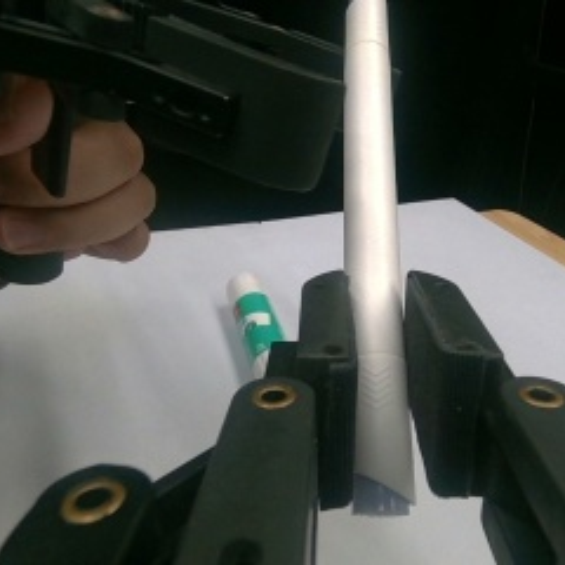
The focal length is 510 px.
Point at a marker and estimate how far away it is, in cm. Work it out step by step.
Position in the image: (255, 318)
Edge pixels: (240, 328), (276, 317)
Apparent span = √((276 - 240)² + (328 - 317)²) = 38 px
True span ≈ 2.3 cm
Distance = focal length × true span / apparent span = 510 × 2.3 / 38 = 30.9 cm
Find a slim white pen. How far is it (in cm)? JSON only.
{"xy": [384, 457], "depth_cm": 8.3}
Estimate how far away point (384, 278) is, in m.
0.092
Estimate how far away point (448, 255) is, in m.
0.474
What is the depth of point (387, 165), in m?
0.104
